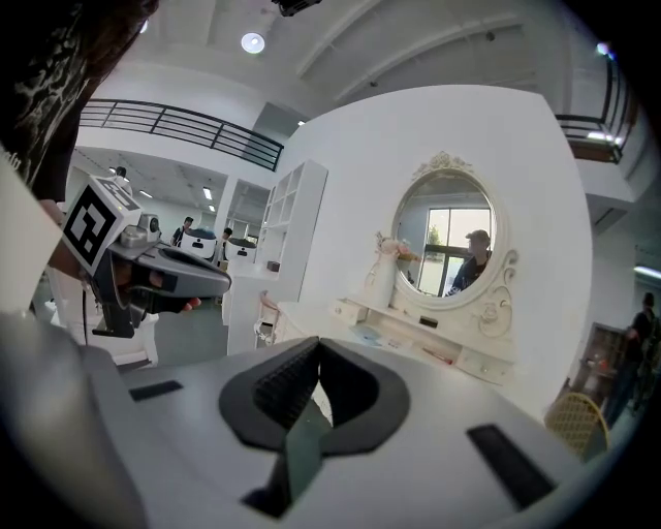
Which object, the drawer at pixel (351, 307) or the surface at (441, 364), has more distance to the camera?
The drawer at pixel (351, 307).
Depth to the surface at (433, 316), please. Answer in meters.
About 0.534 meters.
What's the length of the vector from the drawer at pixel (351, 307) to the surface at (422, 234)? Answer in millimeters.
About 477 millimeters.
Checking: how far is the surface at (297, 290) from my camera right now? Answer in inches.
About 54.6 inches.
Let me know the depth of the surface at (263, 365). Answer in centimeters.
About 7.2 centimeters.
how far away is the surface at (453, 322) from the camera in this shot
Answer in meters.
About 0.466 meters.
